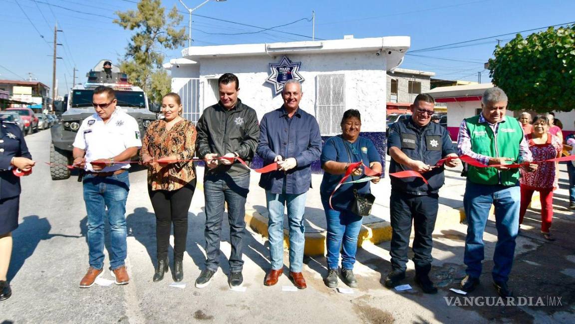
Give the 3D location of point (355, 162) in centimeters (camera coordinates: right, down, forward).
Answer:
(66, 1, 365)

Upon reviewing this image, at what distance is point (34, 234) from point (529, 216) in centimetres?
777

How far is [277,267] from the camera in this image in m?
3.79

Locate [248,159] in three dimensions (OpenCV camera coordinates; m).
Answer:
(-0.39, -0.03, 3.73)

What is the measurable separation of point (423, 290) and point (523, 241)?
2.49m

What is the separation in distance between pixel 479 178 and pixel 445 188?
470 centimetres

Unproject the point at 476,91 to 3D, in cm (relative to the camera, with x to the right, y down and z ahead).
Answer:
(1141, -425, 2255)

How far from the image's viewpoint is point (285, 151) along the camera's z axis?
3.67 m

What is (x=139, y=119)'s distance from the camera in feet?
30.2

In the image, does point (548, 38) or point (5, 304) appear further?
point (548, 38)

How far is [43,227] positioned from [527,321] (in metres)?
6.04

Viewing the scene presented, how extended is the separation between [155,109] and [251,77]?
10.1 feet

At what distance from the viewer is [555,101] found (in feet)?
36.9

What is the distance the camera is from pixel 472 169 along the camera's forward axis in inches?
143

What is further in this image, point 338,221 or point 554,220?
point 554,220

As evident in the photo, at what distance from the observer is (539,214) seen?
261 inches

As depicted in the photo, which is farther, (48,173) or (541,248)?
(48,173)

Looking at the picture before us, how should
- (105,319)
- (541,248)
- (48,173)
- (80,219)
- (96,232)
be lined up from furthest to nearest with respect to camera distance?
(48,173) → (80,219) → (541,248) → (96,232) → (105,319)

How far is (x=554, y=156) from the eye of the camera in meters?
5.39

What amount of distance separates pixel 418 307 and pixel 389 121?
23343 mm

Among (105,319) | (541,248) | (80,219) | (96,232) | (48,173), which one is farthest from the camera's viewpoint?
(48,173)

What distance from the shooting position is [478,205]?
3621 mm

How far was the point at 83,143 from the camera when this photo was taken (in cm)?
359
